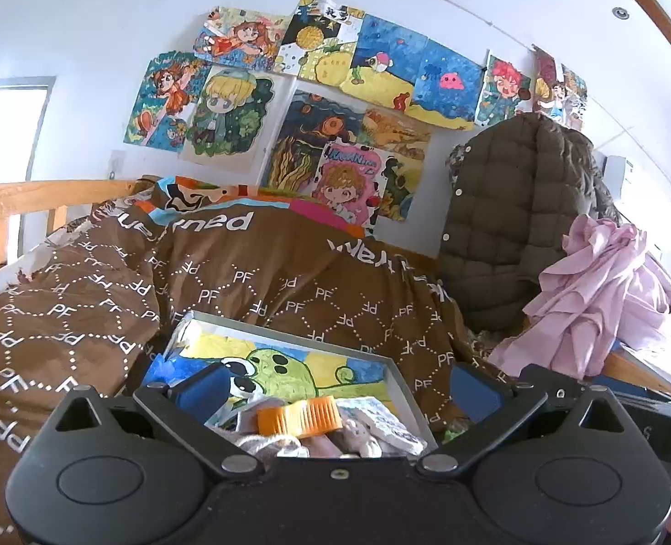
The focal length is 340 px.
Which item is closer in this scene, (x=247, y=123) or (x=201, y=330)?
(x=201, y=330)

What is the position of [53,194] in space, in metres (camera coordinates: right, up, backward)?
(-0.561, 0.160, -0.492)

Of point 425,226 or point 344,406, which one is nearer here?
point 344,406

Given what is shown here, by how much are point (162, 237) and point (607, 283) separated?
0.951 m

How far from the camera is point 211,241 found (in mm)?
661

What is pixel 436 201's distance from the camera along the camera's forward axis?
1238 millimetres

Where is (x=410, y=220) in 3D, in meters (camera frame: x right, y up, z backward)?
(0.278, 0.195, -1.240)

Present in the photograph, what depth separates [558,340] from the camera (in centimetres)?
53.8

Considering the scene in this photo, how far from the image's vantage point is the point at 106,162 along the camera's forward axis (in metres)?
1.032

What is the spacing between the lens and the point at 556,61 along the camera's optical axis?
3.784 feet

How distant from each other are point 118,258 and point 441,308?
710 millimetres

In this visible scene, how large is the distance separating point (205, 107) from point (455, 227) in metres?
0.936

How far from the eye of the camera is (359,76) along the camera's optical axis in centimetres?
109.3

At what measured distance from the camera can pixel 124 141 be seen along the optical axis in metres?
1.027

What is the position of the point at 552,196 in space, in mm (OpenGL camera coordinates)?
(553, 199, -730)

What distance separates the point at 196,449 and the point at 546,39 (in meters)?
1.907

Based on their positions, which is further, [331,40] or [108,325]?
[331,40]

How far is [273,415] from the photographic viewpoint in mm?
320

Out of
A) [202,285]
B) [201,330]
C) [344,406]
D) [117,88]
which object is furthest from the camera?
[117,88]

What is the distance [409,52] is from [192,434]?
1.393 meters

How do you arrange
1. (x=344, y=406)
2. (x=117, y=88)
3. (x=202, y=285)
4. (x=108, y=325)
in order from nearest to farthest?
(x=108, y=325) < (x=344, y=406) < (x=202, y=285) < (x=117, y=88)

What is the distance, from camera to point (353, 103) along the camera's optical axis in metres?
1.118

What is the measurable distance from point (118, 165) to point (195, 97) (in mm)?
379
